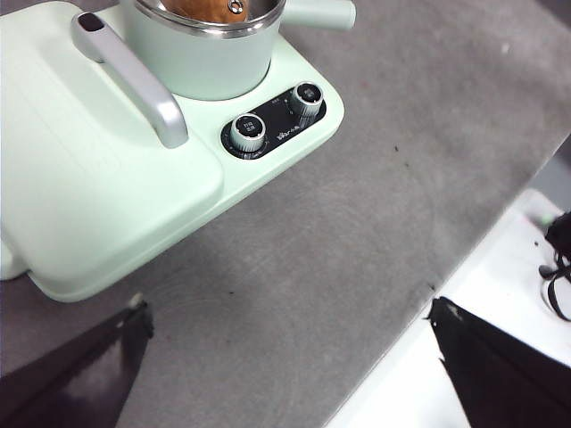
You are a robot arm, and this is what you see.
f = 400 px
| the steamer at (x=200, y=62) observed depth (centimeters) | 37 |
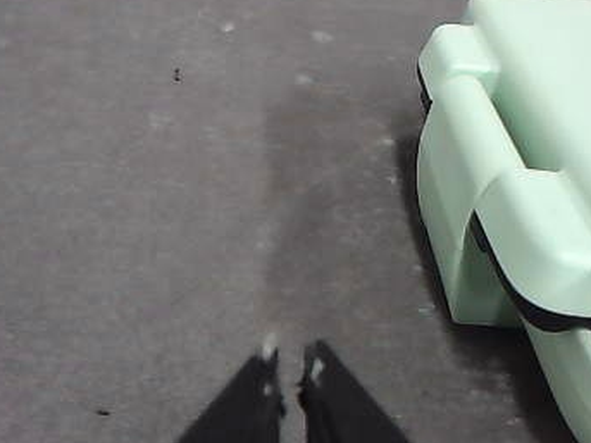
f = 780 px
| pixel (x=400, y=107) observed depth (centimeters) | 45 |
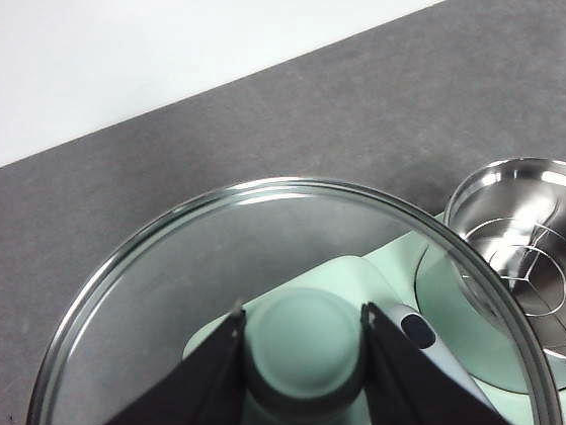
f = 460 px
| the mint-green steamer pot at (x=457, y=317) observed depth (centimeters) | 32 |
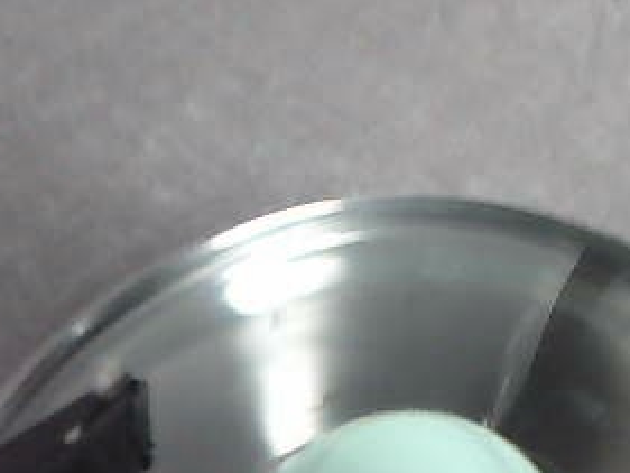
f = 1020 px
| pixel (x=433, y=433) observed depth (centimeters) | 14 |
